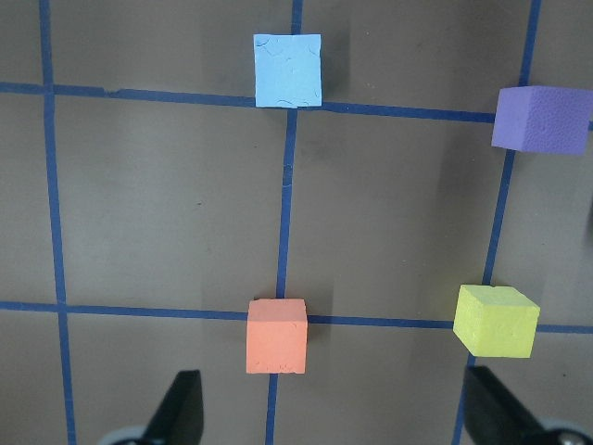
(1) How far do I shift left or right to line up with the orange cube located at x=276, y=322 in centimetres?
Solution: Left by 3.5 centimeters.
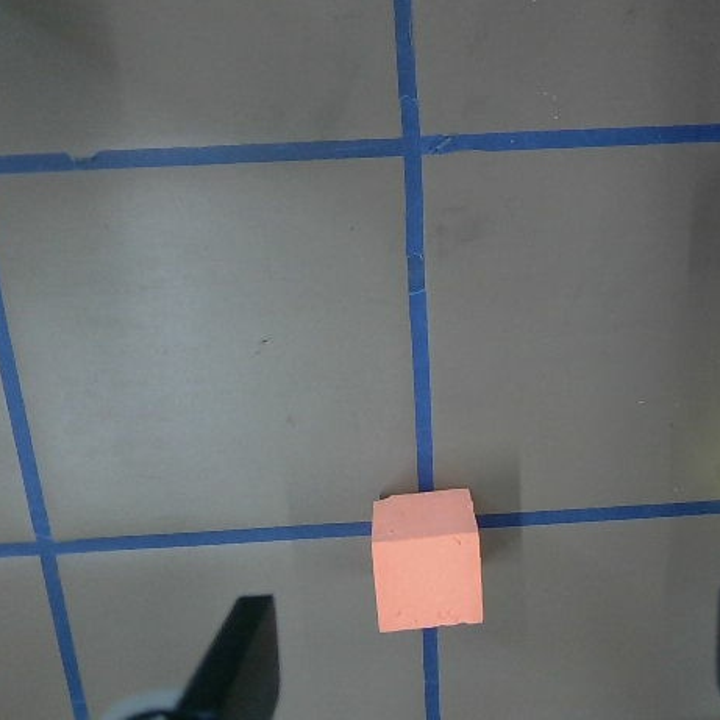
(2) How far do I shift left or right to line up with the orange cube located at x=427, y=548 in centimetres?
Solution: Left by 1.9 centimeters.
